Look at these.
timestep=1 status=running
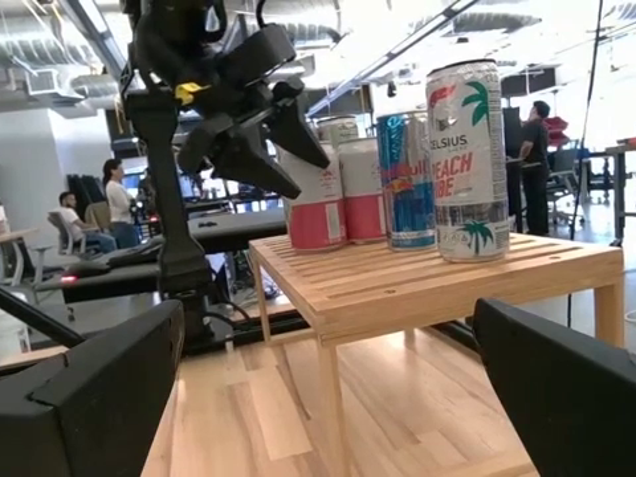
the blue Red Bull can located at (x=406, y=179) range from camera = 16.6 in
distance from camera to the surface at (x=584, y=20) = 192.2 in
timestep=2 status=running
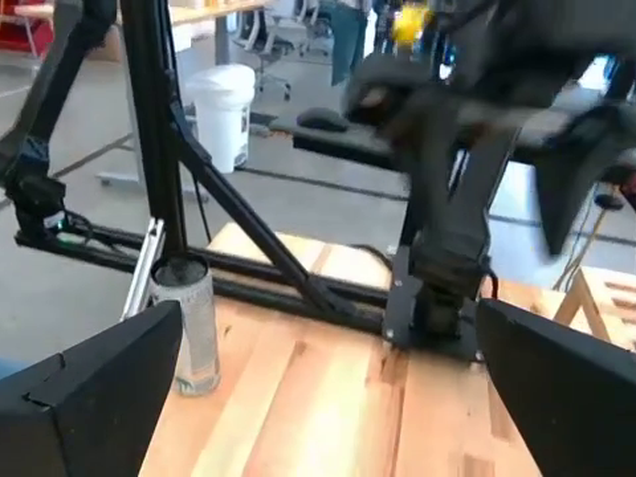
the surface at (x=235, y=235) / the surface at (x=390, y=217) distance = 72.3 in
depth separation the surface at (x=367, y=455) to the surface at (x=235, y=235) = 11.1 in
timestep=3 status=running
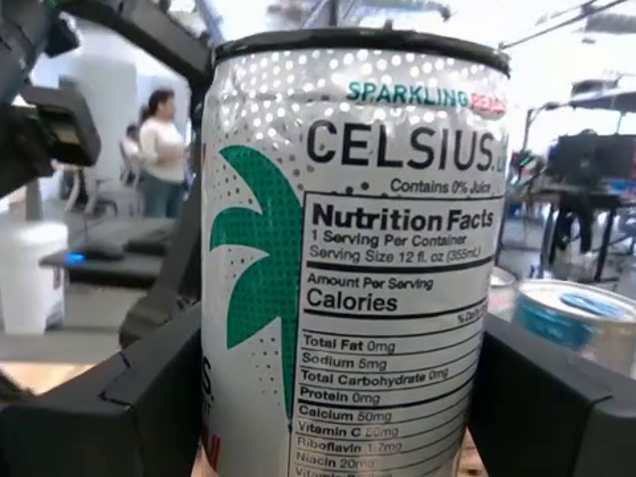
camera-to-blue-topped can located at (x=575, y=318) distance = 7.5 in
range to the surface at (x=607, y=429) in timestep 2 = 2.8 in
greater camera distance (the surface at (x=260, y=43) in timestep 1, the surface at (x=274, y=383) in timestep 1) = The surface at (x=274, y=383) in timestep 1
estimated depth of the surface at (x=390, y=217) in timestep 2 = 96.8 in
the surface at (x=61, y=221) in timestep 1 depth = 171.0 in
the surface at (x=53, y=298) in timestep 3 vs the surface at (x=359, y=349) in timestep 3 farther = The surface at (x=53, y=298) in timestep 3
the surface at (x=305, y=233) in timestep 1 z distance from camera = 18.8 in
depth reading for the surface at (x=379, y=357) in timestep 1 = 23.2 in
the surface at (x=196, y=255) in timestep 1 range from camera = 26.1 in
